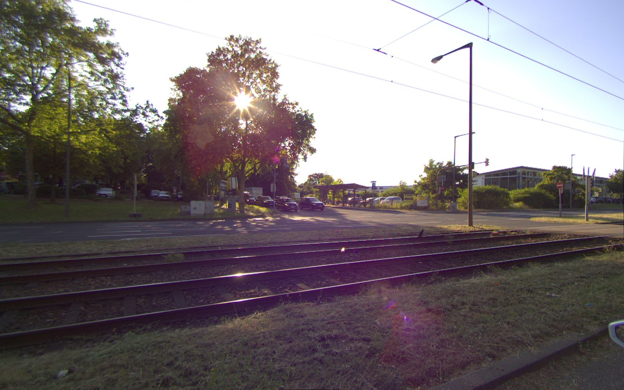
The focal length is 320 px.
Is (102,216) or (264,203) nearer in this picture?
(102,216)

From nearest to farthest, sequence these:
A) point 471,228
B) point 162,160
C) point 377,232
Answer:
point 377,232 < point 471,228 < point 162,160

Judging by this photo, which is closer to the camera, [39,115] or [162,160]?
[39,115]

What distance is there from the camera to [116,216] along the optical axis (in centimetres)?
2306

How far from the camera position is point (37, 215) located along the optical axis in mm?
21859

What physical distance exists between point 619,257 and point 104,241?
1347 centimetres

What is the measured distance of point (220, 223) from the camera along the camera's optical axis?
1868 centimetres

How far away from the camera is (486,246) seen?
32.7 ft

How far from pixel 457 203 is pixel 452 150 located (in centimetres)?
985

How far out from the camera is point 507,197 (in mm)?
53453

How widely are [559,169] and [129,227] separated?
7626 centimetres

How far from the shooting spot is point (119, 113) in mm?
25774

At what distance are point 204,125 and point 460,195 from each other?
4085 centimetres

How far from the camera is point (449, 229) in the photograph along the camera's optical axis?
15358 mm

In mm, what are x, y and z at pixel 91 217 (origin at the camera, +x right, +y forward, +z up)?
(-15535, 22294, -1325)

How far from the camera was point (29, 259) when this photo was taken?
7.06 meters

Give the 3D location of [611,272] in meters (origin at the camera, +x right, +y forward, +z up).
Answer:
(5.67, 6.10, -1.38)

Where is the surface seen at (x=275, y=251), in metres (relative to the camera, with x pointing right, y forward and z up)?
(-1.14, 9.25, -1.51)

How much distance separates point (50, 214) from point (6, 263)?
19.7m

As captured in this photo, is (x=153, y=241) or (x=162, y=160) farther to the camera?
(x=162, y=160)

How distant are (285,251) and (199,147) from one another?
23.1 meters

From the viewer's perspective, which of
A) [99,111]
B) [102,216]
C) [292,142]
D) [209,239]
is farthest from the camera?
[292,142]

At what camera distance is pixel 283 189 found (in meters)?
78.3
